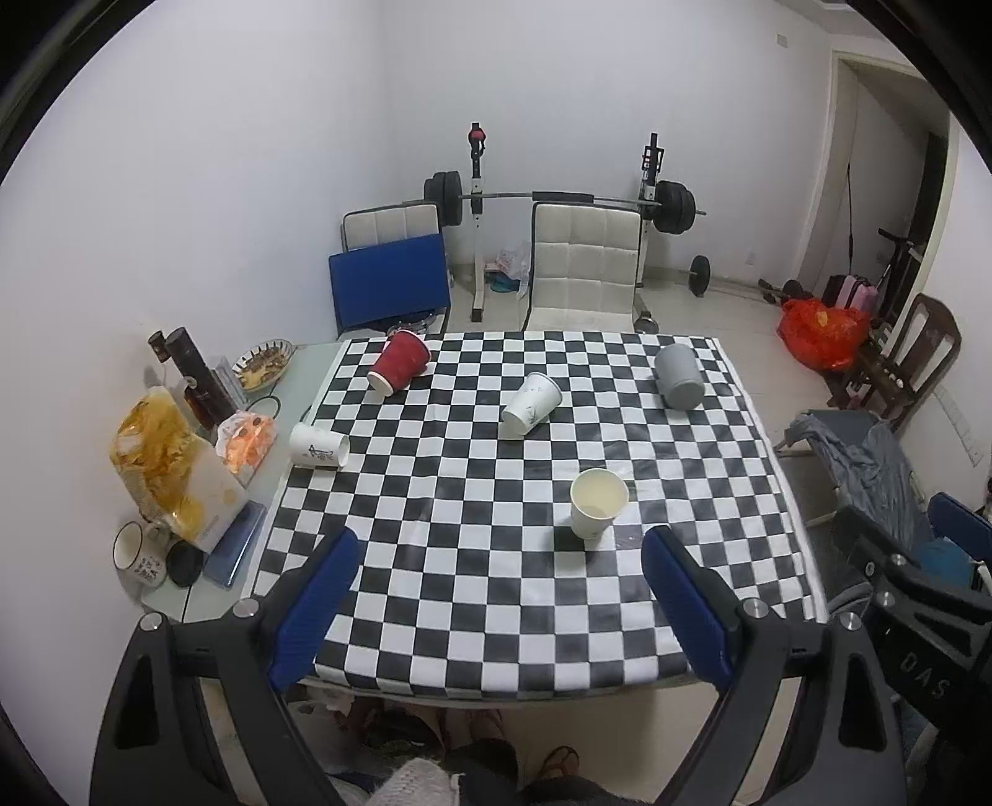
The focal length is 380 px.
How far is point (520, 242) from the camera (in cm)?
230.0
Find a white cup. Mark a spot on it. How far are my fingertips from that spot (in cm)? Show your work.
Where the fingertips would meet: at (497, 520), depth ≈ 13.1 cm
White cup: at (531, 405), depth ≈ 60.8 cm
Ahead = object depth − fingertip depth = 60.8 − 13.1 = 47.7 cm
Right of the fingertips ≈ 5.3 cm
Down from the fingertips ≈ -5.9 cm
Total distance = √(ahead² + right² + down²) = √(47.7² + 5.3² + (-5.9)²) = 48.4 cm
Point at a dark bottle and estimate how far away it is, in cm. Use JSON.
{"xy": [198, 378], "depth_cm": 53.3}
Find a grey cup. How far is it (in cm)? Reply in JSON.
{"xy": [679, 377], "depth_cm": 62.5}
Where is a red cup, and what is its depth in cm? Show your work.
Location: (398, 361)
Edges: (381, 397), (417, 335)
Apparent size = √((417 − 381)² + (397 − 335)²) = 72 px
Physical size ≈ 13.5 cm
Depth = focal length × physical size / apparent size = 380 × 13.5 / 72 = 71.2 cm
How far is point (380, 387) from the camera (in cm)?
69.4
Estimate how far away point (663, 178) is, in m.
1.945
